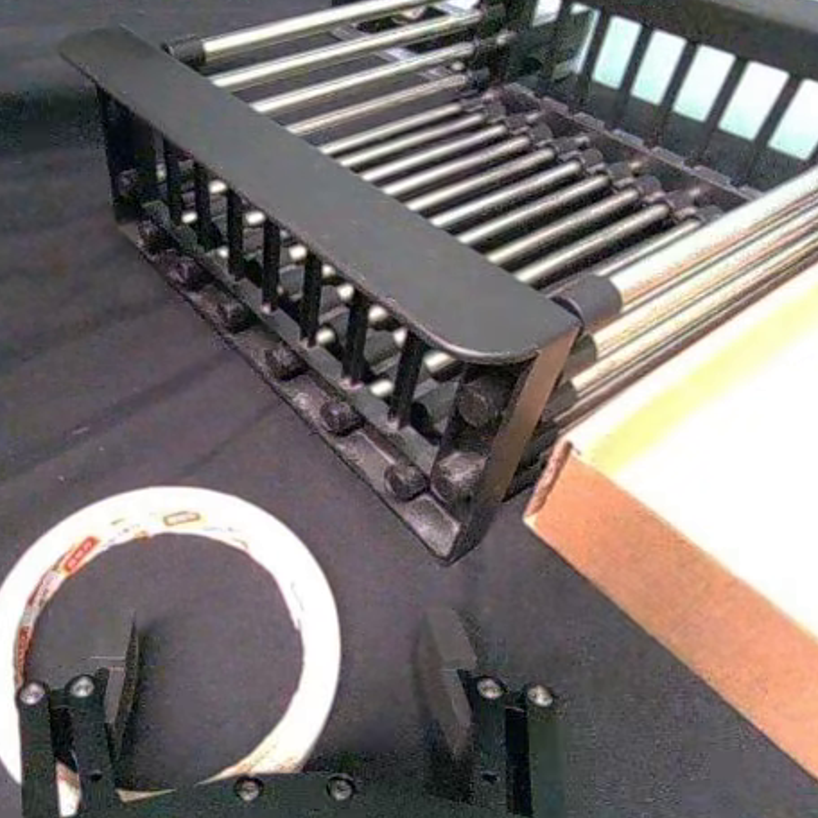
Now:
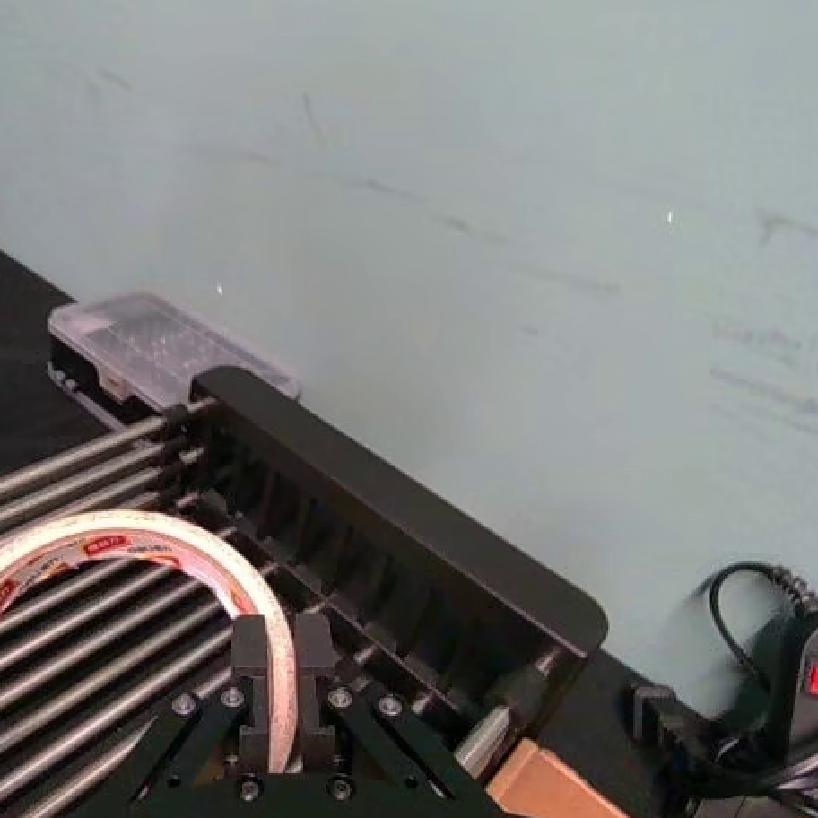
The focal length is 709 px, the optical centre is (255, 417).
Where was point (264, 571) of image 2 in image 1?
[576, 141]
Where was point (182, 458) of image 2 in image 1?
[496, 41]
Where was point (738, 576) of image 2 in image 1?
out of view
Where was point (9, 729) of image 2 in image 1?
hidden
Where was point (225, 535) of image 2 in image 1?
[533, 117]
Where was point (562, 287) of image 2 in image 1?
out of view
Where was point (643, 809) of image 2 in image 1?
out of view
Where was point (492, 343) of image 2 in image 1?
out of view
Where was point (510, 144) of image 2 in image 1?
out of view
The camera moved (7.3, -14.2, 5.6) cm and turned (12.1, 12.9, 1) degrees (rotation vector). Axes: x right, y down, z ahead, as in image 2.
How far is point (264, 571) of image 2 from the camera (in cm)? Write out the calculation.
Same point in image 1: (576, 141)
Lens distortion: small
With the camera's turn undone = (576, 141) rotated by (-12.1, -12.9, -1) degrees = (384, 312)
Shift in y = 312 - 571 = -259 px
Pixels from centre = 312 - 417 = -105 px
Depth = (focal length × move down - pixels from centre × move ahead) / shift = (709 × (-14.2) - (-105) × 5.6) / (-259) = (-10067.8 - (-588)) / (-259) = -9479.8 / (-259) = 36.6 cm
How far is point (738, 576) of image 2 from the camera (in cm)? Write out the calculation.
Same point in image 1: out of view, so can't triangulate
Estimated depth ≈ 30.2 cm
